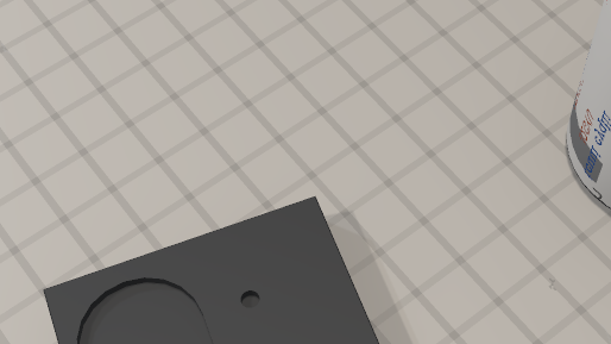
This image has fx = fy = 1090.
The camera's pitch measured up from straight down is 31°.
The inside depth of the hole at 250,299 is 0.004 metres.
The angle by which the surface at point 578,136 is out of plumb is 0°.
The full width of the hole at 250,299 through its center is 0.007 metres.
